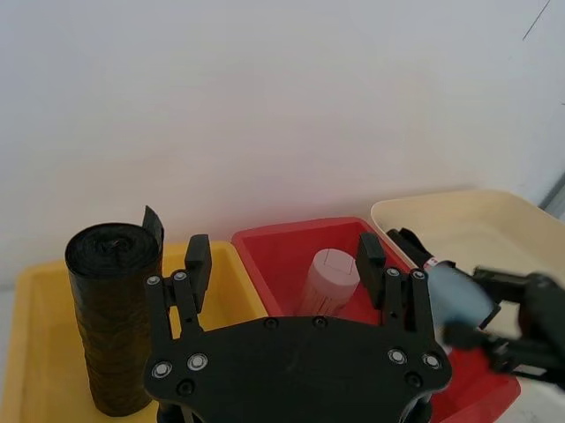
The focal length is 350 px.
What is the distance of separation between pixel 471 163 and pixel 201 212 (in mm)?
462

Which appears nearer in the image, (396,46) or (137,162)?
(137,162)

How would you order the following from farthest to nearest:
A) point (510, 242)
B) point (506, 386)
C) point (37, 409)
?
point (510, 242), point (506, 386), point (37, 409)

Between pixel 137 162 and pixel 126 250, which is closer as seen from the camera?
pixel 126 250

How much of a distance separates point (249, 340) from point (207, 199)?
0.997 feet

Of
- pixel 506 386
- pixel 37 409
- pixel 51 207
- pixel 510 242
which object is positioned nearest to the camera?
pixel 37 409

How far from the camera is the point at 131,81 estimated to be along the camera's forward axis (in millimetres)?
289

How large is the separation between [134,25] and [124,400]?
28.4 cm

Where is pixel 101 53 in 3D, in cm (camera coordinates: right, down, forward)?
(-14.1, -12.6, 26.7)

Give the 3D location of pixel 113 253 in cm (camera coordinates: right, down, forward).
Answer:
(-9.4, 2.1, 19.1)

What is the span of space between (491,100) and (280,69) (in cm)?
35.3

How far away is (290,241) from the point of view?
16.14 inches

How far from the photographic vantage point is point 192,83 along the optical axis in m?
0.31

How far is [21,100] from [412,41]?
1.253 ft

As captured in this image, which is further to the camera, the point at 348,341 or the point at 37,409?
the point at 37,409

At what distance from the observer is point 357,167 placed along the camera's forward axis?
472mm

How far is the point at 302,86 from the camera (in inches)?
14.26

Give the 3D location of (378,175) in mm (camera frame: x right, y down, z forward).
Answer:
(137, -57, 500)

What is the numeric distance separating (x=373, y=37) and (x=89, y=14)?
0.27m

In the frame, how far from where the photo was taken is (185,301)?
0.14m

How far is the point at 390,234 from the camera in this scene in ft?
1.44

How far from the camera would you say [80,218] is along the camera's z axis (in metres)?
0.34

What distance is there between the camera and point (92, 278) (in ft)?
0.58
